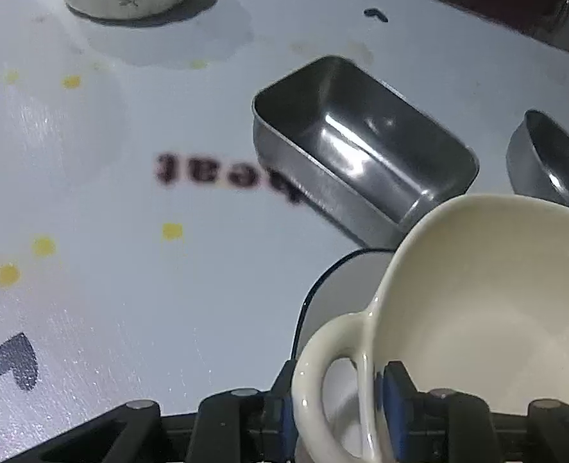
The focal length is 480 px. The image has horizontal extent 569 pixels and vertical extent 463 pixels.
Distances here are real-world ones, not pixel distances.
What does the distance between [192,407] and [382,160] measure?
0.222m

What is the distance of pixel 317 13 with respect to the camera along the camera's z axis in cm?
45.3

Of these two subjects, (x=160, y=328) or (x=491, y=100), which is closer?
(x=160, y=328)

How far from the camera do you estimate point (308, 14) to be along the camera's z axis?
447 mm

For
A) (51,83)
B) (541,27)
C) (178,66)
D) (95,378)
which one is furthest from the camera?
(541,27)

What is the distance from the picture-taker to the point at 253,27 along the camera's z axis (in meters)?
0.409

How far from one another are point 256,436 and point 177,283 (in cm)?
16.0

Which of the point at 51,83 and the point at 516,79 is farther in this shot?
the point at 516,79

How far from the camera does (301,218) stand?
301mm

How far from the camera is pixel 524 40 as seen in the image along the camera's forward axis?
1.900 feet

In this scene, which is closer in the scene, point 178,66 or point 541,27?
point 178,66

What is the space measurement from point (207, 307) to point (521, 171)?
0.282 metres

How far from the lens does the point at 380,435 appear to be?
13.2cm

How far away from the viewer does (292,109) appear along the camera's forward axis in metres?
0.323

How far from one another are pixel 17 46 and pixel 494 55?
0.510 m

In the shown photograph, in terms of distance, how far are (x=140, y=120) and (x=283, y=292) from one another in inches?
6.12

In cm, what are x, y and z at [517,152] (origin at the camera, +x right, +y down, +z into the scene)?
(19.8, -7.1, 37.5)

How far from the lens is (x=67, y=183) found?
274mm

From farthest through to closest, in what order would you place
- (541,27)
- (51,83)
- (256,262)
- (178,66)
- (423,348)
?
(541,27)
(178,66)
(51,83)
(256,262)
(423,348)

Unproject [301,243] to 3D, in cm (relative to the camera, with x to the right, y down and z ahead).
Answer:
(1.0, 0.7, 29.0)

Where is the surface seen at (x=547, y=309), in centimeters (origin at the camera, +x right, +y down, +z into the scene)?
(13.0, 3.8, 21.1)

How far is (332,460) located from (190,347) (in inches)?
5.17

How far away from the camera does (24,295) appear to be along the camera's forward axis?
0.229m
